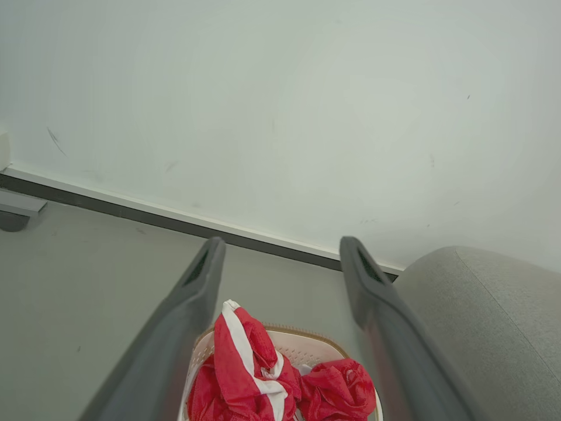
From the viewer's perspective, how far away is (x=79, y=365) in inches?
18.06

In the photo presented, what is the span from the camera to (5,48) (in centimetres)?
55.1

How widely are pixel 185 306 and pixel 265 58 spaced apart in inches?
25.11

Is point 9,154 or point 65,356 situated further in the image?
point 9,154

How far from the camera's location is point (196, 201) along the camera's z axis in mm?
776

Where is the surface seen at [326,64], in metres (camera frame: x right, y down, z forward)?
(0.100, -0.316, 0.626)

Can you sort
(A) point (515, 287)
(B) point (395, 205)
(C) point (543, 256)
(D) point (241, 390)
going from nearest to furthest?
(D) point (241, 390)
(A) point (515, 287)
(B) point (395, 205)
(C) point (543, 256)

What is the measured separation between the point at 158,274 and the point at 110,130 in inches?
14.07

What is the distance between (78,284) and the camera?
1.886ft

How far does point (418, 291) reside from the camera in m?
0.64

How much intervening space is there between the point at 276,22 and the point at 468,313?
0.68 metres

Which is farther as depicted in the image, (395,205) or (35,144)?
(395,205)

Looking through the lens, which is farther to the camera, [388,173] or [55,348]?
[388,173]

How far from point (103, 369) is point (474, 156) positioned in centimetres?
98.0

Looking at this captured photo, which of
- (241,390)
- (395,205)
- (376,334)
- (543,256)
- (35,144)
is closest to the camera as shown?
(376,334)

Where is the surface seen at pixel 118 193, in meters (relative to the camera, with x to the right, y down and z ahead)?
(-0.427, -0.044, 0.744)

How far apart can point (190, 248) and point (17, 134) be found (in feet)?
1.60

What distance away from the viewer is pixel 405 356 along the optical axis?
62 mm

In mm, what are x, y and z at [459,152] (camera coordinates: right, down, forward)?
(476, -153, 764)

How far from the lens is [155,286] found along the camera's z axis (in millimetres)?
643

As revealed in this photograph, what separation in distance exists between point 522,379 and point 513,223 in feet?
2.18

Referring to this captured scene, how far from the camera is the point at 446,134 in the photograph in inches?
28.82

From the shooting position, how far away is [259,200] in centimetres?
79.3
